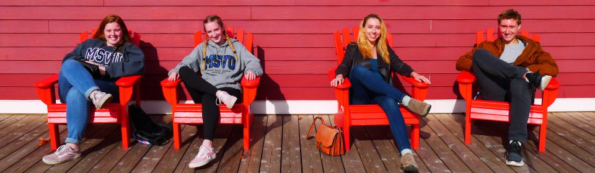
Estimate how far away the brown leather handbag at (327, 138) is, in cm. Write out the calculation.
Endpoints: (309, 129), (344, 152)
True span ~ 27.9 cm
Span in pixels = sqrt((344 - 309)**2 + (152 - 129)**2) = 42 px
Focal length ~ 440 px
Depth = focal length * true span / span in pixels = 440 * 27.9 / 42 = 292.3 cm
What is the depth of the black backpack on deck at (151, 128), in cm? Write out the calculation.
Endpoints: (128, 109), (171, 136)
True span ~ 36.6 cm
Span in pixels = sqrt((171 - 128)**2 + (136 - 109)**2) = 51 px
Depth = focal length * true span / span in pixels = 440 * 36.6 / 51 = 315.8 cm
